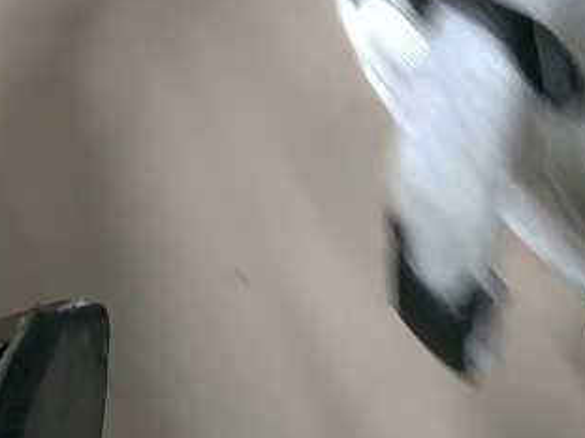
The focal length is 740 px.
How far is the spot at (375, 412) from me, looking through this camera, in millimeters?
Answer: Depth: 134 mm.
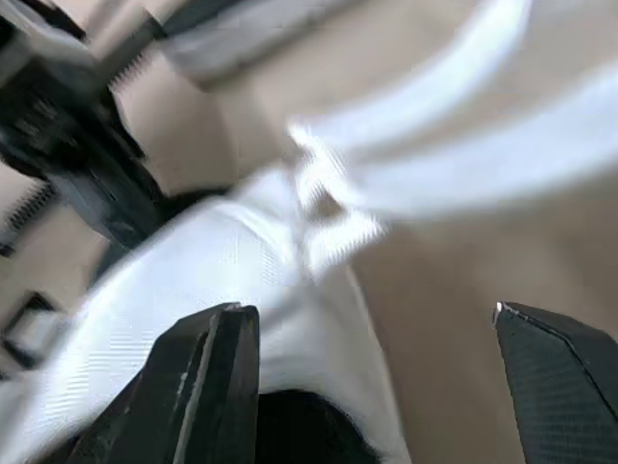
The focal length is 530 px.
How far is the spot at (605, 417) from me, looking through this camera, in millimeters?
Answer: Depth: 62 mm.
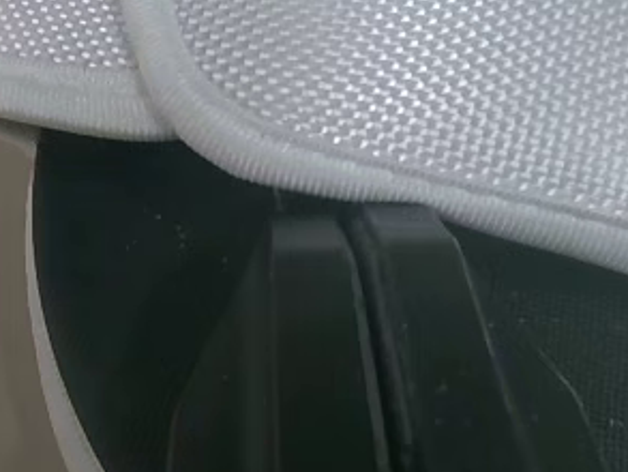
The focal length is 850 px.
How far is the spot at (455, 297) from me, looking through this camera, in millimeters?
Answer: Depth: 70 mm.
